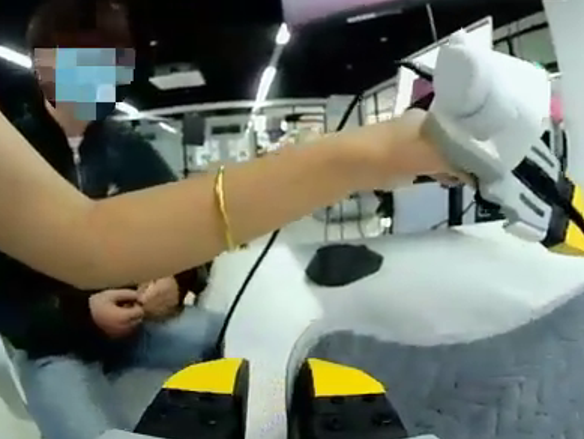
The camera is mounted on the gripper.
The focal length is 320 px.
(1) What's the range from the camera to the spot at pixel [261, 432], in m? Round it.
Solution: approximately 0.14 metres
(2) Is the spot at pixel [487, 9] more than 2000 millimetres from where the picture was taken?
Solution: yes
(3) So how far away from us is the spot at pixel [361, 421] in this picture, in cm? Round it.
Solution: approximately 7 centimetres
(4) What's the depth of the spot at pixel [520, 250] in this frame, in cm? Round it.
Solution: approximately 42 centimetres
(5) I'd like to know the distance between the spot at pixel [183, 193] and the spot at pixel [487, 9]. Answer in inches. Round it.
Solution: approximately 158 inches
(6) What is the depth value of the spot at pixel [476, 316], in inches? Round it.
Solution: approximately 10 inches
